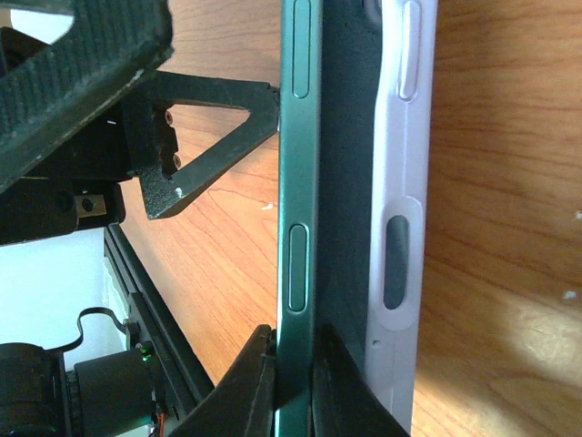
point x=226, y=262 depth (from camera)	0.205 m
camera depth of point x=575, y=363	0.073 m
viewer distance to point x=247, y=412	0.055 m
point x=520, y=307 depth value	0.081 m
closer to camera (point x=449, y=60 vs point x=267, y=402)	point x=267, y=402
